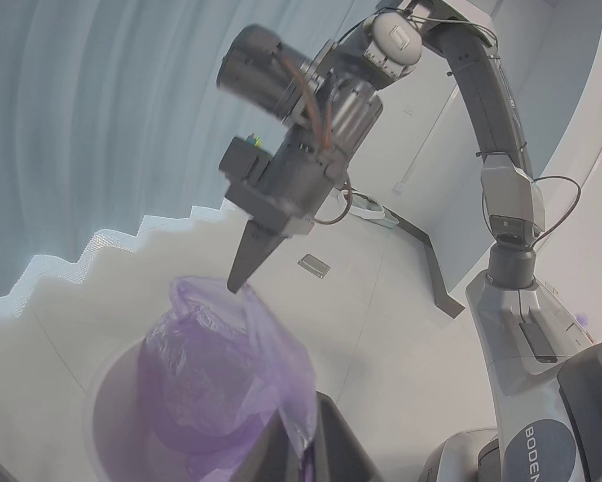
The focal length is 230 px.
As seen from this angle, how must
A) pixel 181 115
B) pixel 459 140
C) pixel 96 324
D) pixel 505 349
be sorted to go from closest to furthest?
1. pixel 505 349
2. pixel 96 324
3. pixel 181 115
4. pixel 459 140

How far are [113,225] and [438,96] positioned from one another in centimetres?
225.4

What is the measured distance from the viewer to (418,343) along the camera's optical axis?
77.8cm

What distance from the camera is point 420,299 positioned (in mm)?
1075

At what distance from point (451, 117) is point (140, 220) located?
217.7 centimetres

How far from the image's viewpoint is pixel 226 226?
0.97 m

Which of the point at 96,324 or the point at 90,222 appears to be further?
the point at 90,222

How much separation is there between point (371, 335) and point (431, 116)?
72.66 inches

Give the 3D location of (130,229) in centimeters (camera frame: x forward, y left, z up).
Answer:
(64.6, 54.0, 5.1)

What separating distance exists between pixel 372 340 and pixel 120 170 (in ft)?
3.06

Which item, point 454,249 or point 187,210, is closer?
point 187,210

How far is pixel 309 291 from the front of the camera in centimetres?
81.3

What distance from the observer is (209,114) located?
26.16 inches

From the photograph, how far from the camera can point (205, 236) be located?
855 mm

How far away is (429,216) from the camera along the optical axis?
1929 mm

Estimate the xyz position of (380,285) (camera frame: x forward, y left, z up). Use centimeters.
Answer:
(104.1, -37.4, -20.0)

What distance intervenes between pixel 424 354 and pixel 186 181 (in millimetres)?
1059

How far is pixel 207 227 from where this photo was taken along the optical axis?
35.92 inches

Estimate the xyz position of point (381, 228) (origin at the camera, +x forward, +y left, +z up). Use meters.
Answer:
(1.772, -0.623, 0.103)

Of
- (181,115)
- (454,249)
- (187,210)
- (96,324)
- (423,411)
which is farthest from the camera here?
(454,249)

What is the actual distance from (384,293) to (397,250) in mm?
609

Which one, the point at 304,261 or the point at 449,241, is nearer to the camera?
the point at 304,261

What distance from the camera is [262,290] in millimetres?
735
